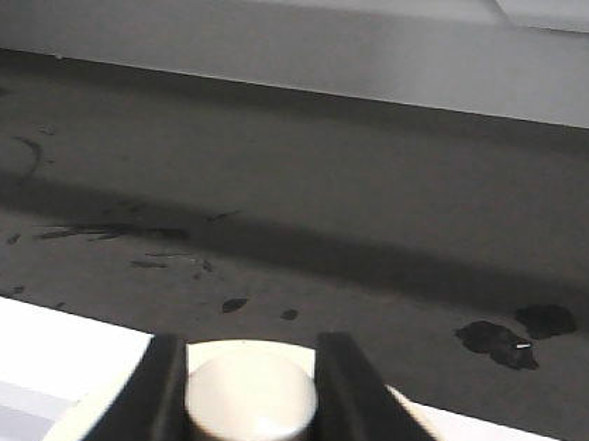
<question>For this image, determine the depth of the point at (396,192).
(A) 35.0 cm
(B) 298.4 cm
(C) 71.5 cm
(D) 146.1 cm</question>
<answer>C</answer>
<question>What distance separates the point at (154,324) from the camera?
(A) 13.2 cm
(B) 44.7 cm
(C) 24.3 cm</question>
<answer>B</answer>
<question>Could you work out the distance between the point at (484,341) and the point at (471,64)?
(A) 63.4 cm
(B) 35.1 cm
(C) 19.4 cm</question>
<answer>A</answer>
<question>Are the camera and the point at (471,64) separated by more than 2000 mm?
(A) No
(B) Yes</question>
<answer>A</answer>
